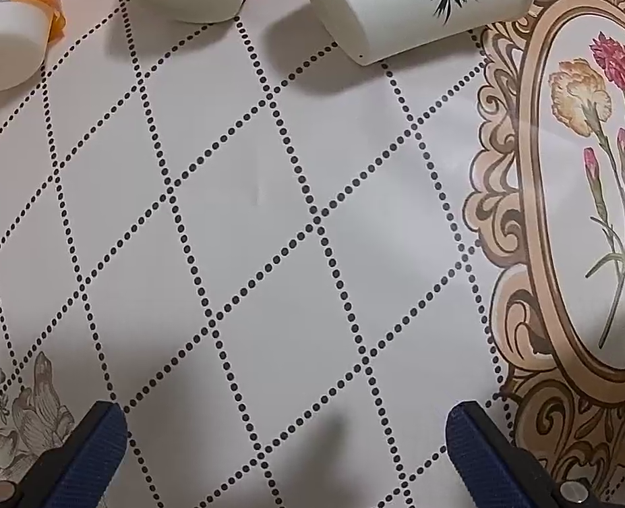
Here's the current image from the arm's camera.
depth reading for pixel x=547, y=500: 2.6 inches
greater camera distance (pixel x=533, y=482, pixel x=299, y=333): pixel x=299, y=333
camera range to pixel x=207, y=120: 11.8 inches
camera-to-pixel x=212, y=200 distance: 11.6 inches
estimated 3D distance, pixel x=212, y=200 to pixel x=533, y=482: 10.6 inches
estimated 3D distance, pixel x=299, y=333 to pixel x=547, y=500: 8.9 inches
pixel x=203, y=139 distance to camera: 11.8 inches
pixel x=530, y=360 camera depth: 11.1 inches
